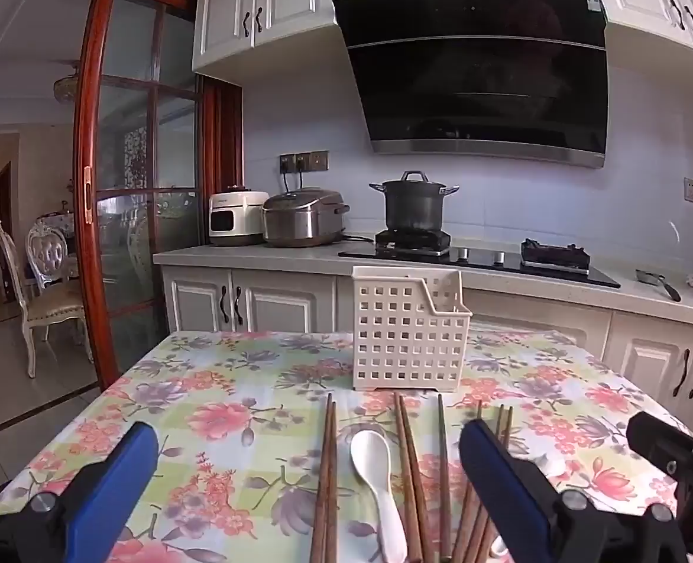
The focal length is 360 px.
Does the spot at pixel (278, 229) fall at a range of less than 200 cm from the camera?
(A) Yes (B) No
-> (A) Yes
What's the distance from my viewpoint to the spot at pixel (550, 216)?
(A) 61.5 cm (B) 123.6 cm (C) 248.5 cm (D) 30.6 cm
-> (B) 123.6 cm
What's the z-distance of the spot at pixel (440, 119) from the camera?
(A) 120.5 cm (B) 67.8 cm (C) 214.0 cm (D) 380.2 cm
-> (A) 120.5 cm
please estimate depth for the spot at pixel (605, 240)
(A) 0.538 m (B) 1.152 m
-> (B) 1.152 m
